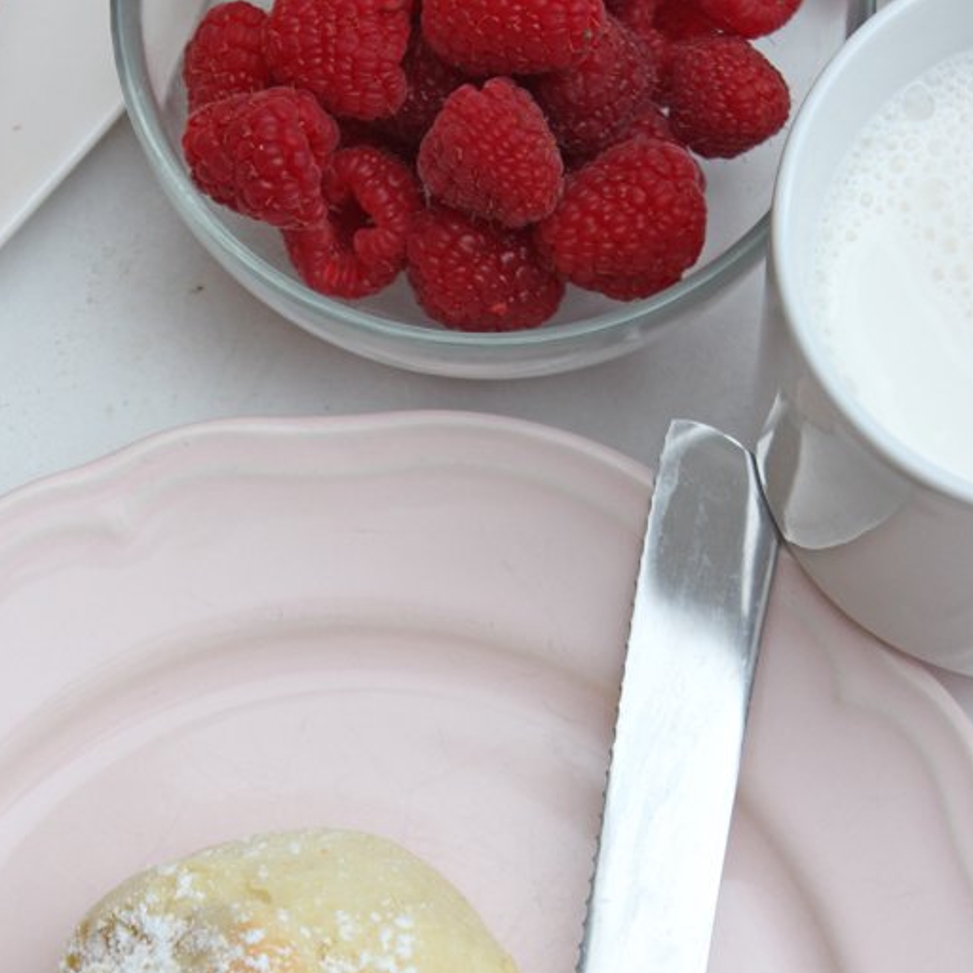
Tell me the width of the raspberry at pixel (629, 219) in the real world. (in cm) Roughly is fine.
2 centimeters.
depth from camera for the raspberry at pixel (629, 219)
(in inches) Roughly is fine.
19 inches.
